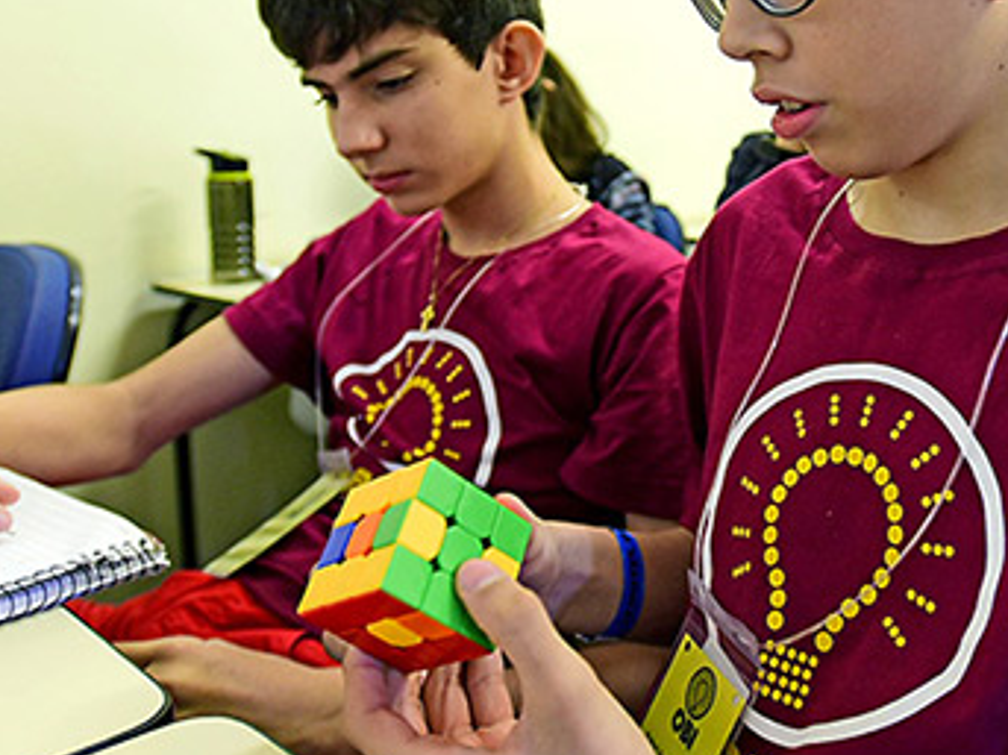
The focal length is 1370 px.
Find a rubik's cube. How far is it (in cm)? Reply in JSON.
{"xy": [409, 565], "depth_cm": 49.5}
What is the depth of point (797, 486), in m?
0.648
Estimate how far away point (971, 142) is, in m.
0.641
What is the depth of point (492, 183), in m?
1.028
